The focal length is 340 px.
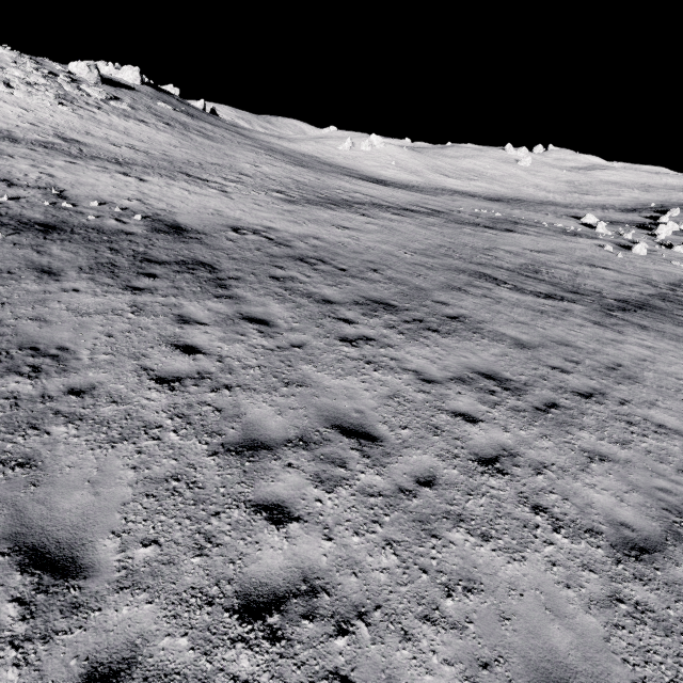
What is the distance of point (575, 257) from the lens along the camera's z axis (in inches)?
877

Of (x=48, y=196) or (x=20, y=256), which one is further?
(x=48, y=196)

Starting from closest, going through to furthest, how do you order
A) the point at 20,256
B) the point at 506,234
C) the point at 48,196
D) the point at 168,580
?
the point at 168,580
the point at 20,256
the point at 48,196
the point at 506,234

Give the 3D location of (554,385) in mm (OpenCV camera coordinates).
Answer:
(5182, 1078, 8312)

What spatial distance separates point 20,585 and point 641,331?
17163 millimetres

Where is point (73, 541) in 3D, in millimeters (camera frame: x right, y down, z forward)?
(-2980, 2221, 3791)

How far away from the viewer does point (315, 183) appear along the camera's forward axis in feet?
103

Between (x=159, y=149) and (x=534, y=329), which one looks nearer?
(x=534, y=329)

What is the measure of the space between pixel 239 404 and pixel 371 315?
5.19 metres

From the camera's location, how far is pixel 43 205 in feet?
44.8

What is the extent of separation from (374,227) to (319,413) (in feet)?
53.4

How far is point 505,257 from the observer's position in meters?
19.0

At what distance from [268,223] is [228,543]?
15.7 metres

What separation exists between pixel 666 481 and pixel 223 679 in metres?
7.57

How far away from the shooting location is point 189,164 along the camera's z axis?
1072 inches

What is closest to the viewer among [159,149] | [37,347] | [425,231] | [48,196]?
[37,347]

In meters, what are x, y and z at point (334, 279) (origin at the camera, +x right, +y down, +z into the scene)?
(-0.24, -2.20, 12.05)

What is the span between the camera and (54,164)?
19547 mm

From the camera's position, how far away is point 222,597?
3.58 meters

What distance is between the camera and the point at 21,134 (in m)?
23.2

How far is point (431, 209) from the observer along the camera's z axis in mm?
30438

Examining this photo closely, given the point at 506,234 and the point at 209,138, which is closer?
the point at 506,234

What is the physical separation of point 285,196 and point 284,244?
436 inches
